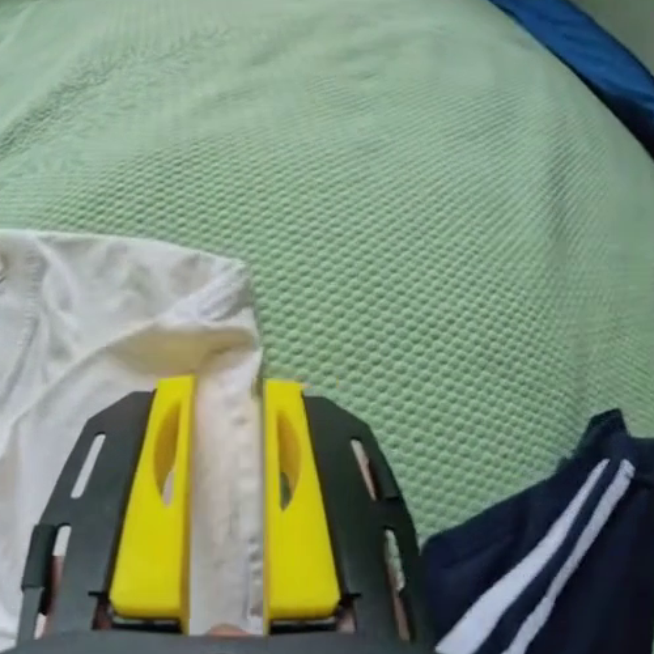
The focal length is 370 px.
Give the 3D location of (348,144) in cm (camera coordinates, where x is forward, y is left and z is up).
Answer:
(27.3, -2.2, 14.1)

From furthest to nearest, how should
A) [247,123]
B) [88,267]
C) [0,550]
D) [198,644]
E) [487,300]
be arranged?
1. [247,123]
2. [487,300]
3. [88,267]
4. [0,550]
5. [198,644]

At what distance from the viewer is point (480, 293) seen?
0.770 feet

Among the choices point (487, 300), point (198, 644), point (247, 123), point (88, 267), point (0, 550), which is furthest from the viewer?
point (247, 123)

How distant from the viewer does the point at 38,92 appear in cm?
25.9

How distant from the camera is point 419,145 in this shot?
291 millimetres

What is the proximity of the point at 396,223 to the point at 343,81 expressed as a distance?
0.181 metres

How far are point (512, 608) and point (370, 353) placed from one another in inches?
5.46

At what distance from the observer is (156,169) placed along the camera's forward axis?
0.228 meters

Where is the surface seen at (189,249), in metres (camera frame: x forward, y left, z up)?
(0.200, 0.077, 0.047)

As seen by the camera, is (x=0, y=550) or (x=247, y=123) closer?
(x=0, y=550)

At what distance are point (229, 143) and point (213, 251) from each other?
0.103 m

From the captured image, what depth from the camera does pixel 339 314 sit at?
206mm

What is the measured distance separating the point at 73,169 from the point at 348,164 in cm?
20.1

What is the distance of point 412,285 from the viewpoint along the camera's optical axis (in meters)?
0.225

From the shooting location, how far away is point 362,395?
0.189 meters

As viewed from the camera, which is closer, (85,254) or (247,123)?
(85,254)

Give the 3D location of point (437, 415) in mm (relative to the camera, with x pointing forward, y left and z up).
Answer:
(193, -61, -45)

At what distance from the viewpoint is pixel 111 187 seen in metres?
0.215

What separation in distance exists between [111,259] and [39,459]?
12.0 cm

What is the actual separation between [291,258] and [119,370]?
4.56 inches

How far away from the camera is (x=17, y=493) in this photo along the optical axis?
0.419ft

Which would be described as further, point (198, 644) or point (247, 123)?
point (247, 123)
